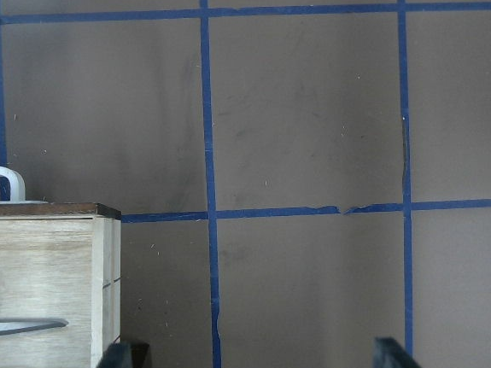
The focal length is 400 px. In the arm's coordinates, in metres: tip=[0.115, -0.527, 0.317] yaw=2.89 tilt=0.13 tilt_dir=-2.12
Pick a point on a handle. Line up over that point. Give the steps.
Handle: pixel (14, 177)
Going straight down, the gripper lands at: (222, 256)
Offset right in the image ≈ -0.178 m
Offset up in the image ≈ 0.087 m
Image right, in the arm's axes = (cos(yaw), sin(yaw)) = (cos(2.89), sin(2.89)) = (-0.969, 0.249)
Image up, in the arm's axes = (-sin(yaw), cos(yaw)) = (-0.249, -0.969)
Move = offset right × image right + offset up × image up = -0.178 × (-0.969, 0.249) + 0.087 × (-0.249, -0.969) = (0.151, -0.129) m
New position = tip + move = (0.115, -0.527) + (0.151, -0.129) = (0.266, -0.656) m
Length of the move = √(0.151² + (-0.129)²) = 0.199 m
Lined up before moving (within 0.02 m)? 0.199 ≥ 0.02, so no
